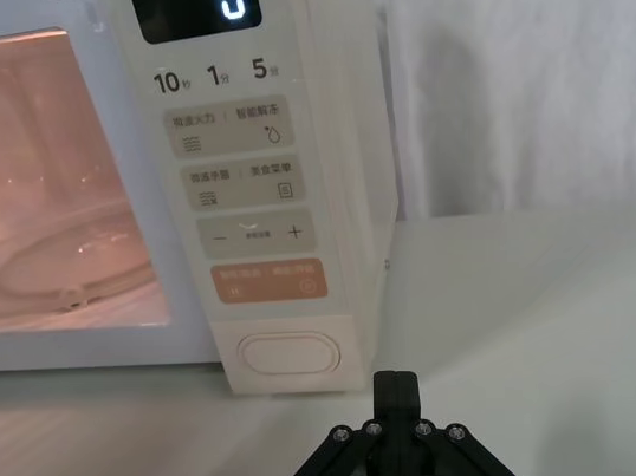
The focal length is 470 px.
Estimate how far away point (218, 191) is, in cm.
21.7
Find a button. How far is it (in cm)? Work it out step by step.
Location: (287, 354)
Endpoints: (239, 353), (339, 353)
Size in the image = 339 − 239 = 100 px
Physical size ≈ 5.6 cm
Depth = focal length × physical size / size in the image = 470 × 5.6 / 100 = 26.3 cm
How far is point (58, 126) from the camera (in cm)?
49.0
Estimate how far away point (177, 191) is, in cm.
21.9
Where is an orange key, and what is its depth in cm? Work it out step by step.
Location: (268, 281)
Endpoints: (215, 286), (324, 277)
Size in the image = √((324 − 215)² + (286 − 277)²) = 109 px
Physical size ≈ 5.7 cm
Depth = focal length × physical size / size in the image = 470 × 5.7 / 109 = 24.6 cm
